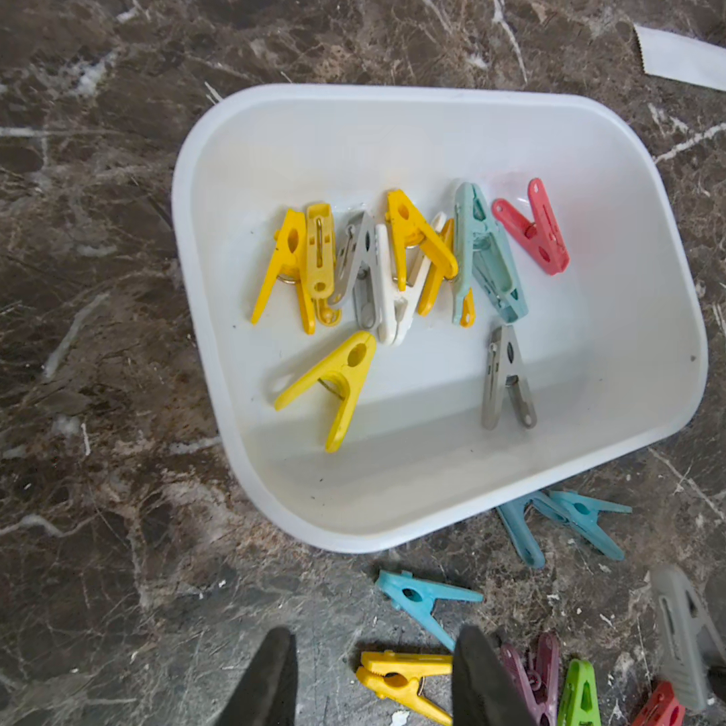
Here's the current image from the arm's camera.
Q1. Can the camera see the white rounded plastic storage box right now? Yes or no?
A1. yes

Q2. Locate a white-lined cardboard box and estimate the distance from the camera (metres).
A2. I can't tell, because I don't see any white-lined cardboard box.

